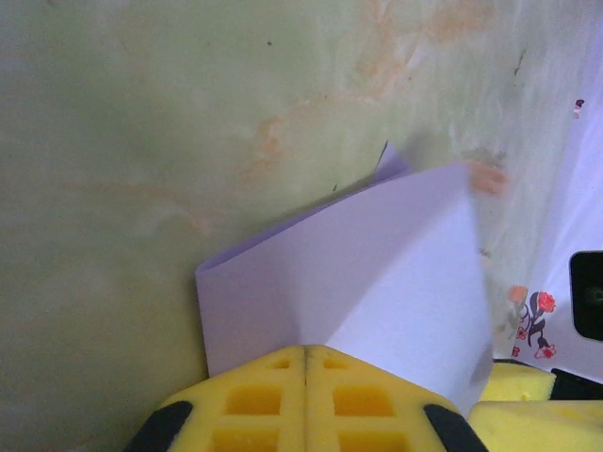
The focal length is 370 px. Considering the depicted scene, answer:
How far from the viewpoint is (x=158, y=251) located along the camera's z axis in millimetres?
61

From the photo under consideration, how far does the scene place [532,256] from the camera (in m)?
0.469

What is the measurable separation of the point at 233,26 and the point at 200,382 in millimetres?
65

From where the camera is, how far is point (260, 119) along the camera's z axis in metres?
0.071

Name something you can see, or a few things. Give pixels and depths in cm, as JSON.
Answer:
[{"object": "sheet", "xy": [377, 273], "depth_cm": 12.1}]

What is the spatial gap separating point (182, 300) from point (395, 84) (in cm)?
8.5

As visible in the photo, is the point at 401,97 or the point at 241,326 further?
the point at 401,97

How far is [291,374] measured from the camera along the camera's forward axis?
7.4 cm

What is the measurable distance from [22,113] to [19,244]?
16 mm

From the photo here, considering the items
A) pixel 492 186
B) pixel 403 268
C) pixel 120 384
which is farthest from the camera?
pixel 492 186

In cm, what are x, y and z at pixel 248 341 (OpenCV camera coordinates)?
(-1.1, 2.5, 8.0)

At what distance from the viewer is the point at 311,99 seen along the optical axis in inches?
3.21

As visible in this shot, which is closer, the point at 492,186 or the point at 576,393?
the point at 576,393

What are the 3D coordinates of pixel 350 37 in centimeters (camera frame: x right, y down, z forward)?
(1.2, -4.5, 8.7)

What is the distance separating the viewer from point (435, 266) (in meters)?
0.169

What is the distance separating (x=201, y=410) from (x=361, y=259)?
6.4 centimetres

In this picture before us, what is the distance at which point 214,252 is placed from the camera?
0.069 metres

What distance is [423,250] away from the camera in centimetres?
15.1
